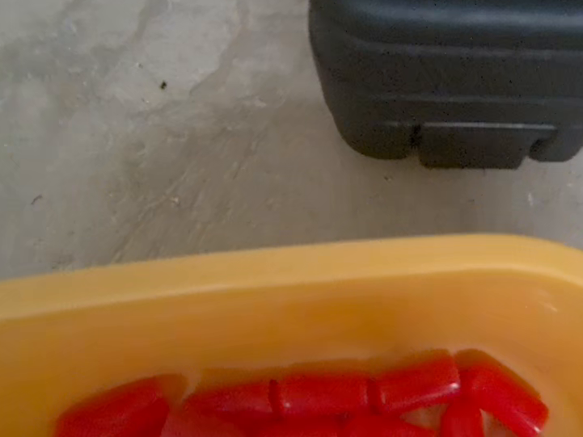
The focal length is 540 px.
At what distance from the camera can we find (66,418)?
135 millimetres

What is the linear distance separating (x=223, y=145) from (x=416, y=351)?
0.078 meters

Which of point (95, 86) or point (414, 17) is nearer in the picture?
point (414, 17)

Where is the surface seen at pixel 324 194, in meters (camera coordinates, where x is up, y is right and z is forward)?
(0.006, 0.011, 0.158)

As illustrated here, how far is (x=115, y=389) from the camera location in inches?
5.38

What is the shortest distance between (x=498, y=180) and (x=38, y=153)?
4.94 inches

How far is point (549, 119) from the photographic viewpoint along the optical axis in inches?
4.67

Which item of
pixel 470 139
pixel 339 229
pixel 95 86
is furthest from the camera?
pixel 95 86

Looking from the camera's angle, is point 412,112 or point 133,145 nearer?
point 412,112

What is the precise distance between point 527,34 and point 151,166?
0.107 meters

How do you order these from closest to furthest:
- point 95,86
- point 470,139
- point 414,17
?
1. point 414,17
2. point 470,139
3. point 95,86

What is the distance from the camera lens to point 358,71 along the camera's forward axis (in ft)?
0.378

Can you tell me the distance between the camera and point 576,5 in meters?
0.097

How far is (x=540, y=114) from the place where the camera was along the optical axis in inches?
4.64

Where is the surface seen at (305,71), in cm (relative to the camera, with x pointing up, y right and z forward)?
(3.9, 0.6, 17.1)

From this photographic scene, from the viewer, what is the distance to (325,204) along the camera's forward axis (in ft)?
0.515

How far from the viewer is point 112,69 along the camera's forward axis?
0.181 metres

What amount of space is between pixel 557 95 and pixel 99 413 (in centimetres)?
12.1

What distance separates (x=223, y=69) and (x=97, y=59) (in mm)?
34

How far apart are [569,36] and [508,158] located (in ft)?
0.135

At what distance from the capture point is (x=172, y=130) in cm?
17.2

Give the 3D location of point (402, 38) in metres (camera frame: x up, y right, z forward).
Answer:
(0.032, 0.022, 0.106)
